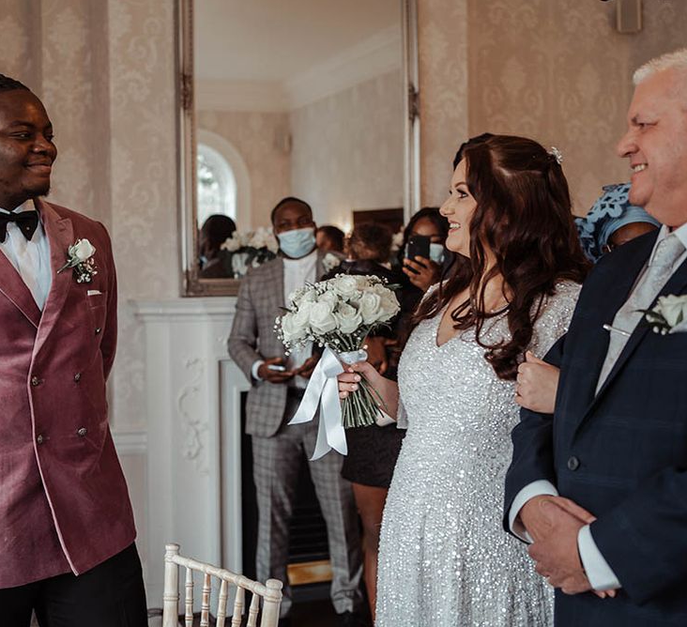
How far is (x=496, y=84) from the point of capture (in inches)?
199

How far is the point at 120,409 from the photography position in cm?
427

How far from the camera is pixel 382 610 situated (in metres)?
2.17

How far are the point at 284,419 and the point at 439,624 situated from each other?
207 cm

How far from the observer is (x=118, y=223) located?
417 cm

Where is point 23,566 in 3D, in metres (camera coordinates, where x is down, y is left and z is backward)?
(0.54, 0.69, -2.05)

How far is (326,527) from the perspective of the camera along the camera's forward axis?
15.3 ft

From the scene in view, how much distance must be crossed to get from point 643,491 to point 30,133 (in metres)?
1.52

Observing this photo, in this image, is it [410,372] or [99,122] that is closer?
[410,372]

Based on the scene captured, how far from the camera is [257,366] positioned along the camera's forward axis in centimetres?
399

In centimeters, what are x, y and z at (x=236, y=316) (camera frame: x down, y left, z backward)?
(1, 46, -411)

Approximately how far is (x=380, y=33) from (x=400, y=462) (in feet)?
9.32

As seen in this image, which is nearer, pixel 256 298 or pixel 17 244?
pixel 17 244

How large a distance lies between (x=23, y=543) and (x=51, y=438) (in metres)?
0.23

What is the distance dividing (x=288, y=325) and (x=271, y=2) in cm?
252

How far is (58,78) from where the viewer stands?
4339 mm

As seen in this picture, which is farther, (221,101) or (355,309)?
(221,101)

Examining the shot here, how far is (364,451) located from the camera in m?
3.64

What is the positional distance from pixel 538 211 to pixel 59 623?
140 cm

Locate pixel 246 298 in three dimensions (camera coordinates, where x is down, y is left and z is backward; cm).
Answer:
(-6, 42, -410)

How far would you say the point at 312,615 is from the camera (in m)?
4.29
